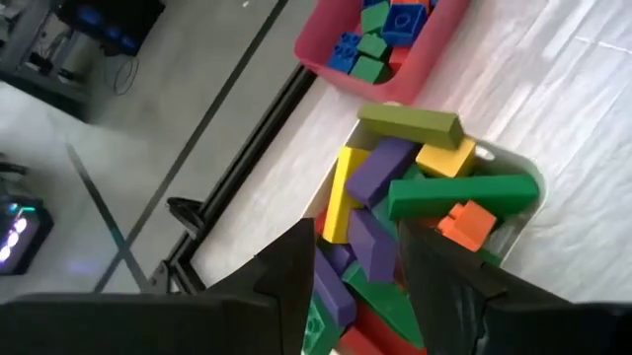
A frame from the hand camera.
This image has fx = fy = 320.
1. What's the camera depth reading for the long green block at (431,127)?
0.205m.
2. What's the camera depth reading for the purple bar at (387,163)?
0.236m.
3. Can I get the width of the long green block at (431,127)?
The long green block at (431,127): about 0.022m.
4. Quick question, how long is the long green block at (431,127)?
About 0.074m, I think.
